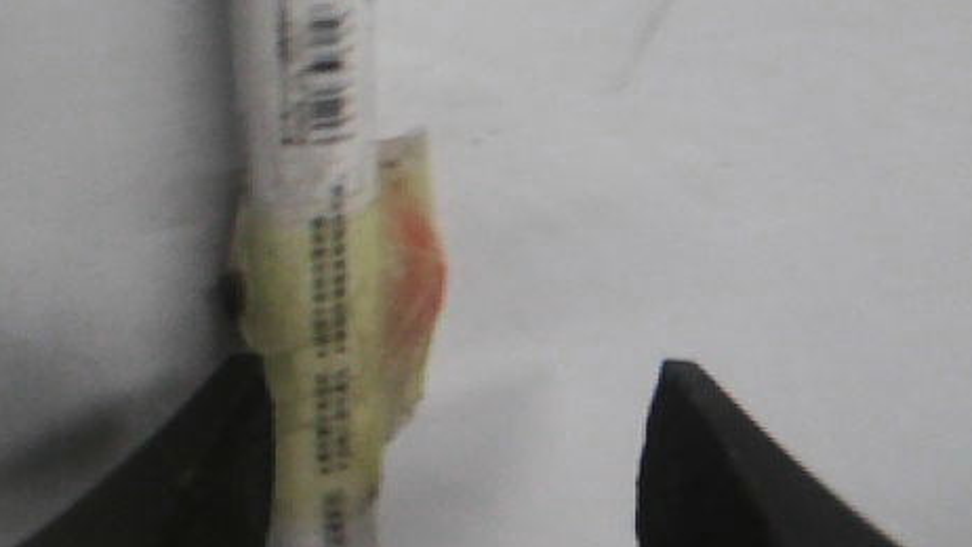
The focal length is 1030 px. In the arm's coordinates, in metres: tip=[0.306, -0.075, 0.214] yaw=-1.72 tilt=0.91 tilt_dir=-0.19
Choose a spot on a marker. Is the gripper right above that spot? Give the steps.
Marker: at (306, 203)
Where the gripper would land: (428, 538)
Offset right in the image ≈ -0.019 m
Offset up in the image ≈ 0.018 m
Image right, in the arm's axes = (cos(yaw), sin(yaw)) = (cos(-1.72), sin(-1.72)) = (-0.149, -0.989)
Image up, in the arm's axes = (-sin(yaw), cos(yaw)) = (0.989, -0.149)
Move = offset right × image right + offset up × image up = -0.019 × (-0.149, -0.989) + 0.018 × (0.989, -0.149) = (0.021, 0.016) m
Target = tip + move = (0.306, -0.075) + (0.021, 0.016) = (0.327, -0.059) m
Distance to move = √(0.021² + 0.016²) = 0.026 m
Lined up (within 0.02 m)? 0.026 ≥ 0.02, so no
